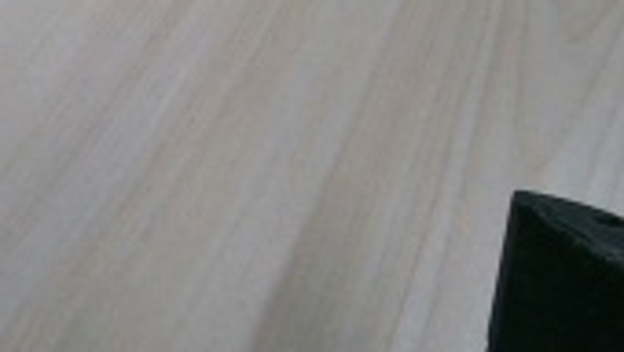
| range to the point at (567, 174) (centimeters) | 18 |
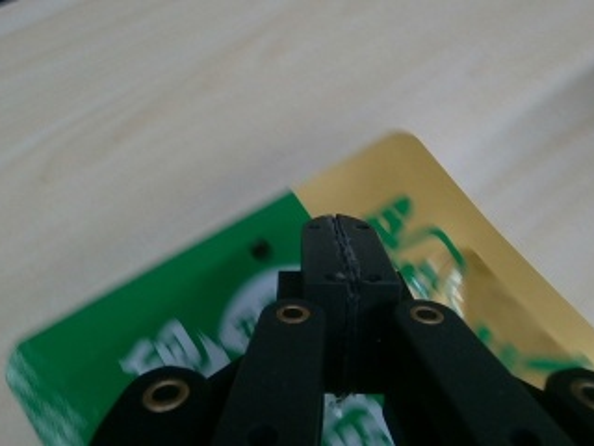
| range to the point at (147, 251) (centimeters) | 16 |
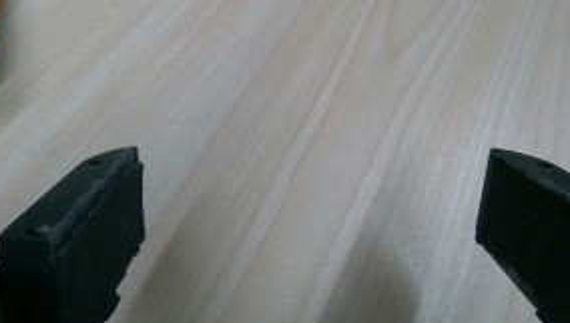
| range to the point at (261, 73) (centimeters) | 14 |
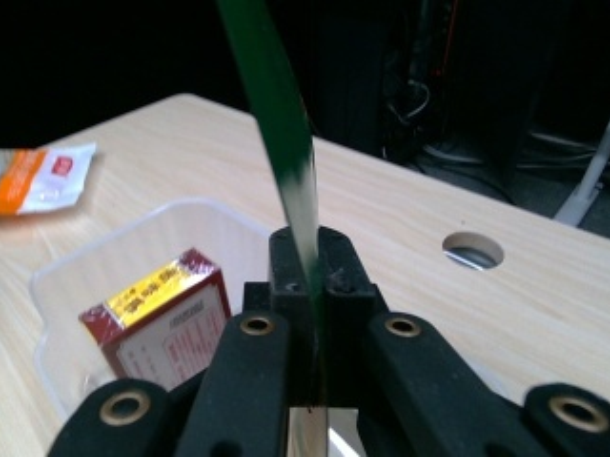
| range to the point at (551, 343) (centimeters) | 30 |
